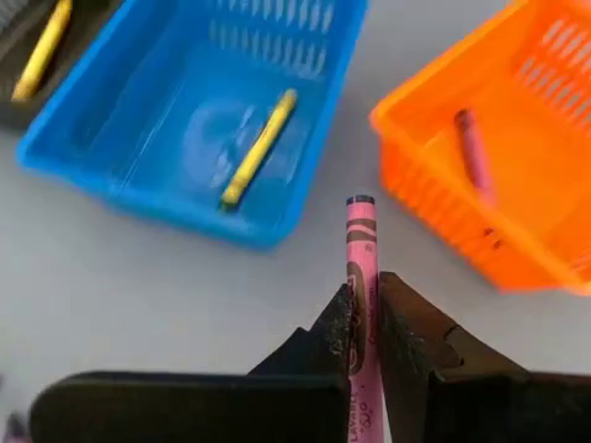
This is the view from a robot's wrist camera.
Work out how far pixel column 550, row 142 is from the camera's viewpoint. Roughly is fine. 238 mm
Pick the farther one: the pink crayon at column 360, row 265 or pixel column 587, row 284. pixel column 587, row 284
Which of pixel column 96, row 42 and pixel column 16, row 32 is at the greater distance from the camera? pixel column 16, row 32
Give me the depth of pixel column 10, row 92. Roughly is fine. 238 mm
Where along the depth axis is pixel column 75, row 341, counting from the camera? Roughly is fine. 182 mm
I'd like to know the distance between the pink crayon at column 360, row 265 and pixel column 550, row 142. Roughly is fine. 204 mm
